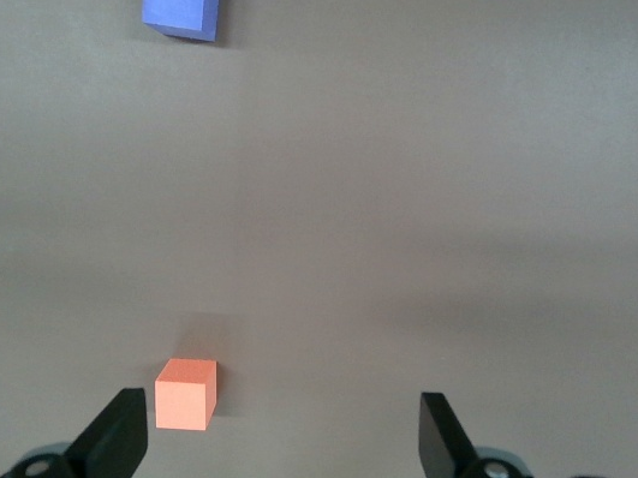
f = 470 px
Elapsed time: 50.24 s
Question: How far away from the viewer does the orange block at pixel column 186, row 394 sit, in centimeters?
Answer: roughly 55.1 centimeters

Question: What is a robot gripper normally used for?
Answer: Grasping and moving objects

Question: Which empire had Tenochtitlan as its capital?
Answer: The Aztec Empire

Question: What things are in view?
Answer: Two coloured blocks and two black gripper fingers

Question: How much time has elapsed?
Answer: The elapsed time is 50.24 seconds.

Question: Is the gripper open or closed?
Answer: Open

